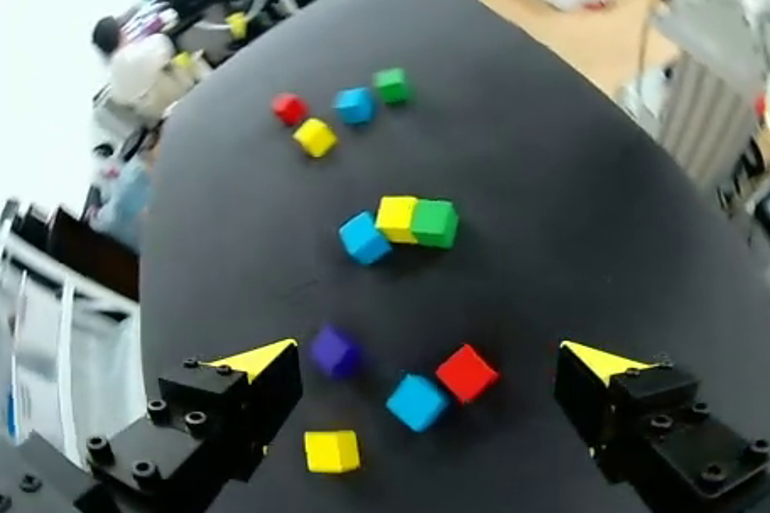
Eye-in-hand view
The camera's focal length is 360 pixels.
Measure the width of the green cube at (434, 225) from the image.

36 mm

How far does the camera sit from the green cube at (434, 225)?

284 mm

